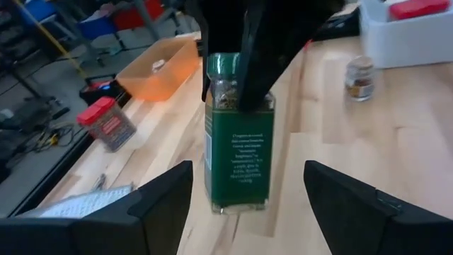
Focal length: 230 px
Relative to the jaws and in their own frame, the green label near (237, 131) is 0.005 m left, 0.003 m up and 0.043 m forward.
